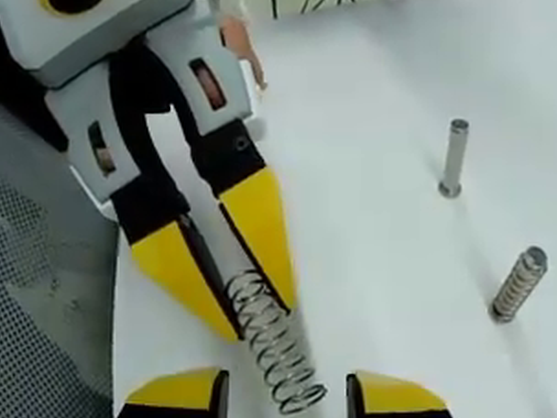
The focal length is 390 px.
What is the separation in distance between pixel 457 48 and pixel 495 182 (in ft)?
0.694

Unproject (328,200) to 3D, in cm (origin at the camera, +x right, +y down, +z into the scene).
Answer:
(3.5, -0.6, 27.2)

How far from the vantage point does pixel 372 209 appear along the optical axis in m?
0.259

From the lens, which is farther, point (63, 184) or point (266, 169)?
point (63, 184)

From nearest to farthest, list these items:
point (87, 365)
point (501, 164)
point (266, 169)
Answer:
point (266, 169)
point (87, 365)
point (501, 164)

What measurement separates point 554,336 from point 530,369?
0.086 feet

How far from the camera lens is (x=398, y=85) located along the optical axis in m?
0.349

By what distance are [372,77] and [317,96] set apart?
2.42 inches

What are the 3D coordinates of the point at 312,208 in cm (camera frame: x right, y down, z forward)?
(2.4, -0.1, 27.0)

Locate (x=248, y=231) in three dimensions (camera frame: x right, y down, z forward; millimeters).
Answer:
(-10, 8, 131)

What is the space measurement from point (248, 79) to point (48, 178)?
7.94 inches

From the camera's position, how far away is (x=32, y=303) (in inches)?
8.44

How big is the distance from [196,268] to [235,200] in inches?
1.06

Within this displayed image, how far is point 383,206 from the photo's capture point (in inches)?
10.17

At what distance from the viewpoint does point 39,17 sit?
0.354ft

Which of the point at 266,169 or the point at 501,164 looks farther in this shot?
the point at 501,164

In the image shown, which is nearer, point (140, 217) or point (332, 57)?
point (140, 217)

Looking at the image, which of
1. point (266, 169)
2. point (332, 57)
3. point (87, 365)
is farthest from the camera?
point (332, 57)

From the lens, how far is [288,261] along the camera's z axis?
5.17 inches

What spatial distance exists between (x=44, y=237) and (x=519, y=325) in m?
0.314

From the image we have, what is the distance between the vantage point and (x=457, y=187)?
0.248 m

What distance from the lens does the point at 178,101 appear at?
149 mm

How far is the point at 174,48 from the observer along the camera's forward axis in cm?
14.8
